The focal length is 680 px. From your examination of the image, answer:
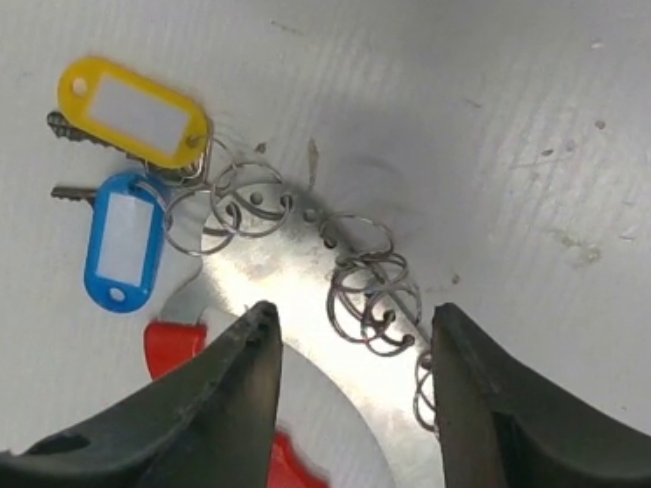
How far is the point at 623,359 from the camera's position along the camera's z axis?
21.1 cm

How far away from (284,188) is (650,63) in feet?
0.372

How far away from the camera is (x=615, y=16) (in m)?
0.187

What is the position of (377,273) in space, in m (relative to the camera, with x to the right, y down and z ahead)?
(0.016, 0.009, 0.215)

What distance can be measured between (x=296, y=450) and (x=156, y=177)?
102 millimetres

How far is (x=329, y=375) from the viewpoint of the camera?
0.225 metres

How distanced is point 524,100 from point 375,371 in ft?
0.320

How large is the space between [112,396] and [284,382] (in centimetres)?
6.1

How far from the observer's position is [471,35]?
0.636ft

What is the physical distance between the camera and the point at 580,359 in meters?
0.212

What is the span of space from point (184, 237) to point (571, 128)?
0.124 meters

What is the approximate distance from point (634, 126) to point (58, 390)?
20.7 centimetres

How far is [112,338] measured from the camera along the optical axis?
9.18 inches

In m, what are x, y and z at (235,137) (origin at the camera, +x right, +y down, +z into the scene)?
(-0.027, -0.033, 0.211)

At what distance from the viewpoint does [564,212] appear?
20.2cm

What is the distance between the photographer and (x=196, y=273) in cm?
22.3

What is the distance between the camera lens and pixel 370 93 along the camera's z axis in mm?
202

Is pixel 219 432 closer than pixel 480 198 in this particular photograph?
Yes

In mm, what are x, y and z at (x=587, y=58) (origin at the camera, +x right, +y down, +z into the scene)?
(75, -53, 191)

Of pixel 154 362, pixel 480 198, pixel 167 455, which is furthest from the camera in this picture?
pixel 154 362

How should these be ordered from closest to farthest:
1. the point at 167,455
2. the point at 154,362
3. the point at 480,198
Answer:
the point at 167,455
the point at 480,198
the point at 154,362

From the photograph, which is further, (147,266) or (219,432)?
(147,266)
